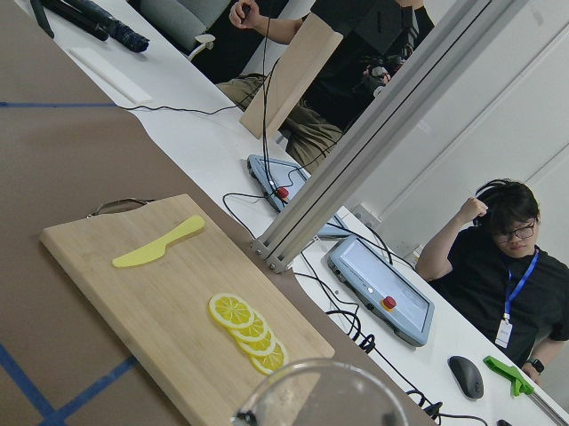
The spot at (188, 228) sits 57.7 cm from the camera.
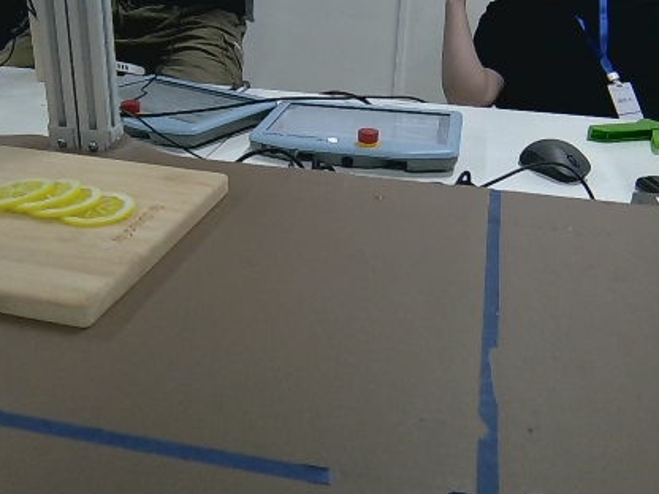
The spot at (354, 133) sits 106.0 cm from the camera.
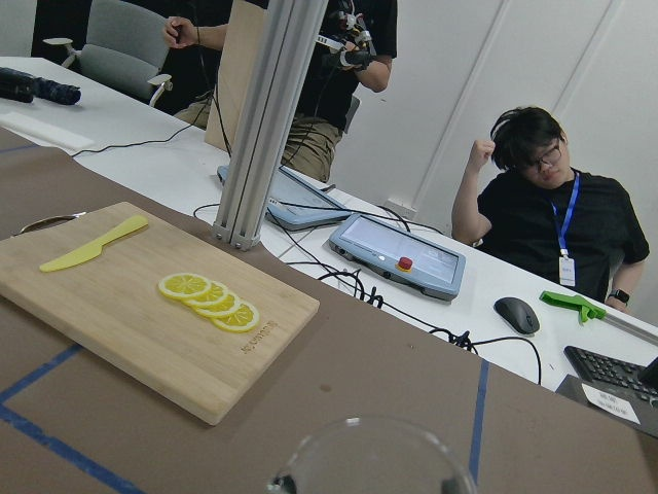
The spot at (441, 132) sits 241.7 cm from the camera.
